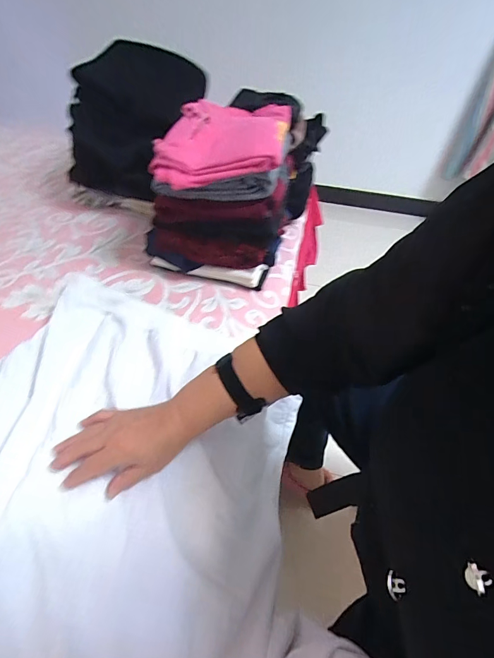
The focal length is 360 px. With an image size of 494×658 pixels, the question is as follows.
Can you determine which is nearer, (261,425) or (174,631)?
(174,631)

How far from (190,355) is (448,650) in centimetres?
43.3

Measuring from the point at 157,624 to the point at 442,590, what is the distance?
29.5 cm

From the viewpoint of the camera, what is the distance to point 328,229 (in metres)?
1.712

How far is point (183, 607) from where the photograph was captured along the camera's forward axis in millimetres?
350

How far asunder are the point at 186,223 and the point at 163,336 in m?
0.198

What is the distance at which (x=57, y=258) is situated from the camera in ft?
2.266

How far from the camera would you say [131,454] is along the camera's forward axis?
1.271 feet

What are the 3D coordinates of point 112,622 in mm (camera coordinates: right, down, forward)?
(-125, 272, 331)

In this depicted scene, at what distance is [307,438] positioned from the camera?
2.469 ft

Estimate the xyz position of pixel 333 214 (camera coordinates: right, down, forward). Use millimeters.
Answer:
(403, -536, 1670)

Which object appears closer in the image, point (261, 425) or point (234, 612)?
point (234, 612)

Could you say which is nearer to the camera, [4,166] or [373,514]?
[373,514]

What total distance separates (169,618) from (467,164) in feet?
5.815

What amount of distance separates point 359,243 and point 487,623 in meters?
1.596

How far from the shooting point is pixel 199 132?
590mm

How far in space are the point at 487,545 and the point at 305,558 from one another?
43.8cm

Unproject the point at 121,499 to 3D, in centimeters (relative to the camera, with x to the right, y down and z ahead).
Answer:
(-14.2, 19.3, 40.4)

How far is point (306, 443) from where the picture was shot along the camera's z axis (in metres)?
0.766

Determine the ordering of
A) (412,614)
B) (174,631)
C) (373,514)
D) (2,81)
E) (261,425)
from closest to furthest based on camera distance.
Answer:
(174,631)
(412,614)
(373,514)
(261,425)
(2,81)

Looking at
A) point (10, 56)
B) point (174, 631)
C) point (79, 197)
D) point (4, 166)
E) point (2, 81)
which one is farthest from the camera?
point (2, 81)

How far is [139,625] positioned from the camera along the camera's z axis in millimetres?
334

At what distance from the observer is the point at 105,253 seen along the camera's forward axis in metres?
0.705
